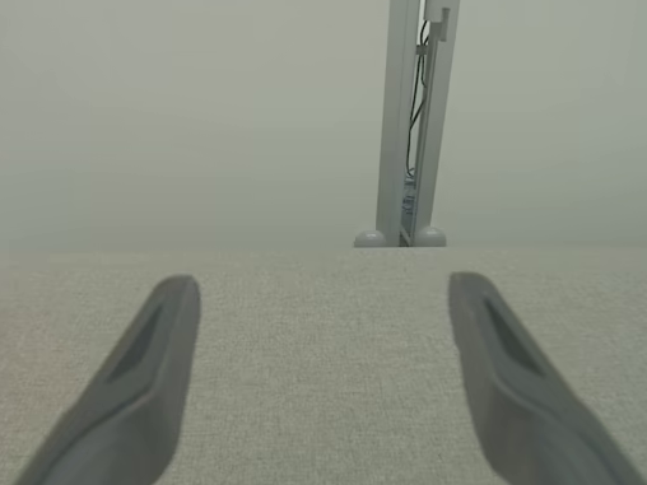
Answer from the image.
what is distance of the spot at pixel column 292, row 32 to the camera
Measure in inches.
26.2 inches
depth check: the spot at pixel column 417, row 28 vs the spot at pixel column 559, row 420, which is farther
The spot at pixel column 417, row 28
depth of the spot at pixel column 539, row 217
Measure in inches.
30.8 inches
Depth of the spot at pixel column 431, row 192 from the viewer? Measure in inches.
30.3 inches
